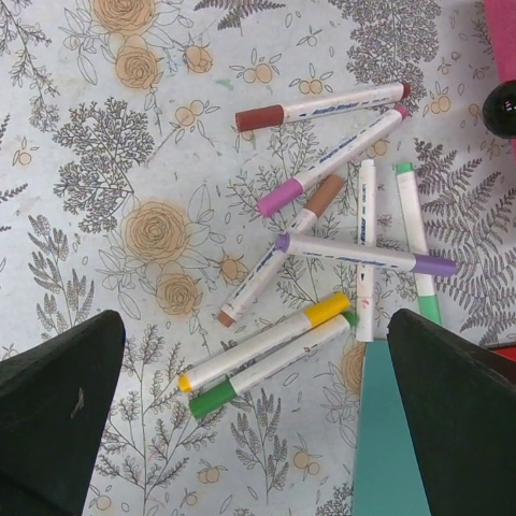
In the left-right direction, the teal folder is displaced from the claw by 0.090 metres to the right.
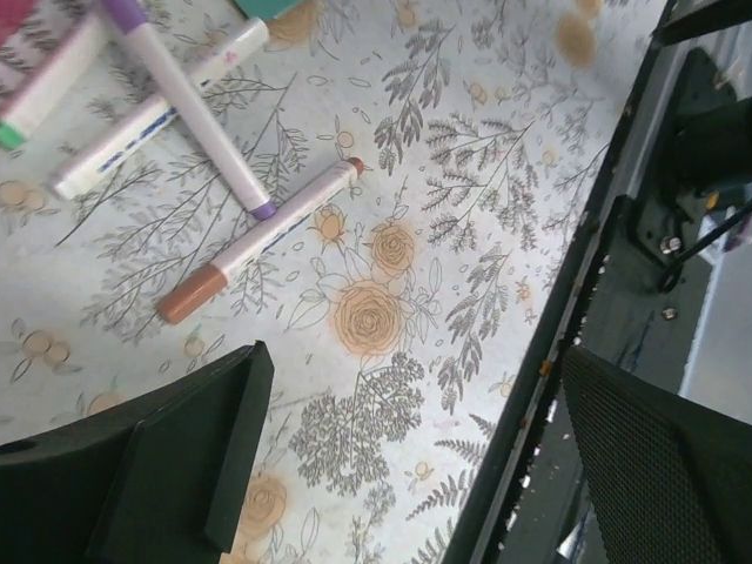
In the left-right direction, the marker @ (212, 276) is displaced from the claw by 0.092 metres to the left.
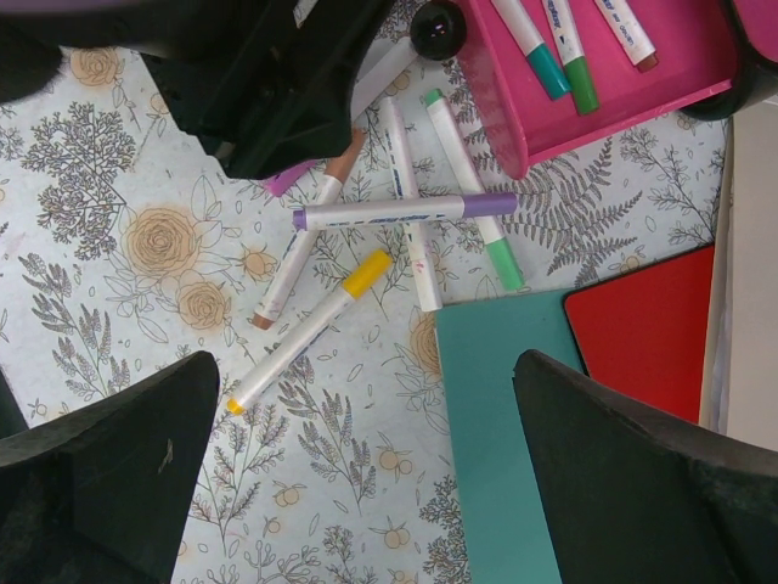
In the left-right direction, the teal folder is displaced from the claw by 0.070 metres to the right.
